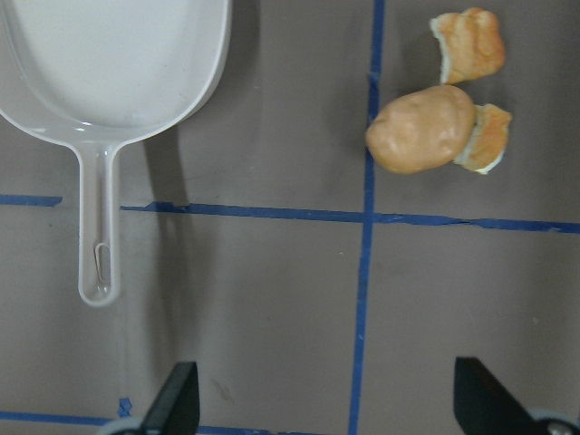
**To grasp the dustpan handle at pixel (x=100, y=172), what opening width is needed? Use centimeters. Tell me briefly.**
Measured across, the dustpan handle at pixel (x=100, y=172) comes to 3.0 centimeters.

